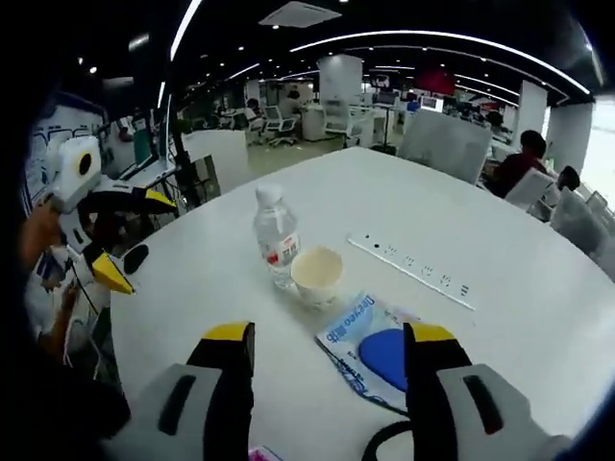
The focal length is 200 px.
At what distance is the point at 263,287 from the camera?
0.345 m

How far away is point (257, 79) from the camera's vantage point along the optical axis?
447.2cm

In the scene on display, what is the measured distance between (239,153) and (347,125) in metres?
1.609

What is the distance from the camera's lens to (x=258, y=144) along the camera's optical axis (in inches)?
161.83

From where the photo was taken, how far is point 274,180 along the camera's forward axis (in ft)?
2.300

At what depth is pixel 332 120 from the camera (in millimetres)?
2813

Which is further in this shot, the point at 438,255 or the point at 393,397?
the point at 438,255

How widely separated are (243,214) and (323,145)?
12.181ft

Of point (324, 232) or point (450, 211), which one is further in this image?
point (450, 211)

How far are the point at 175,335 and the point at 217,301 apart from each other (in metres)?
0.111

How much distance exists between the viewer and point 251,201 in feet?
1.934

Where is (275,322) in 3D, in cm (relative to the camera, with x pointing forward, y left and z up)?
(29.2, 7.6, -13.9)

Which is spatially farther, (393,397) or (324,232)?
(324,232)

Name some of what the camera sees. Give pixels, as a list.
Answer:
- water bottle (276, 233)

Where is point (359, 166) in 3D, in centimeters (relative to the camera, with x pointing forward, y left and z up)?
(78.5, -14.9, 27.5)

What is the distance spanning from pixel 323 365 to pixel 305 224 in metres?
0.326

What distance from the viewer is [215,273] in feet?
1.208

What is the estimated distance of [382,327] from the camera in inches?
10.45
